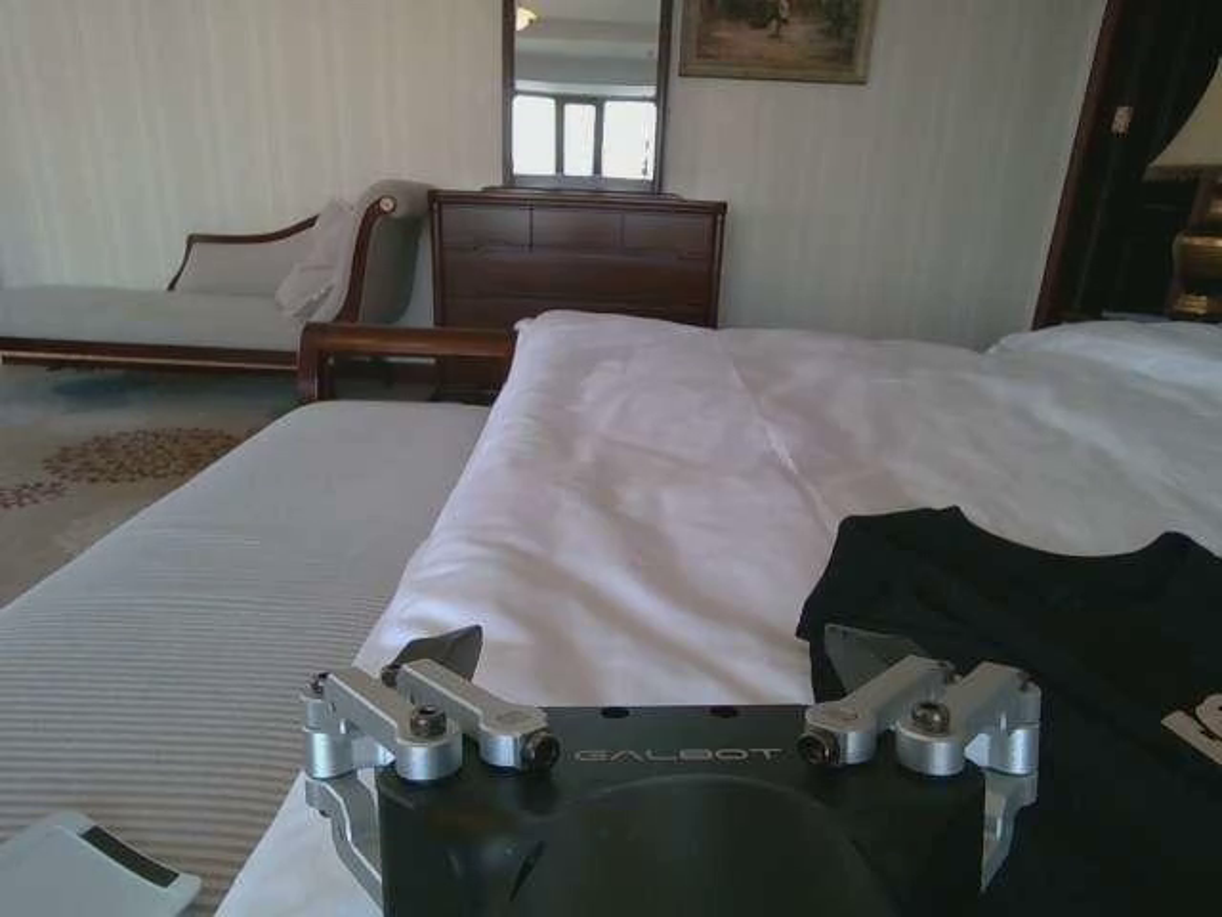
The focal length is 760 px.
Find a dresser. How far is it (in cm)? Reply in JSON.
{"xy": [520, 253], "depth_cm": 288.9}
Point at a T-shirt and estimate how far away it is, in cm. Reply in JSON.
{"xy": [1117, 635], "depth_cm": 45.0}
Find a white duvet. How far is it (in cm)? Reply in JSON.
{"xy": [634, 535], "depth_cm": 55.9}
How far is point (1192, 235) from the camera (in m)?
2.164
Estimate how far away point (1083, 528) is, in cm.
61.4
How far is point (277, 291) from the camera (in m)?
2.978
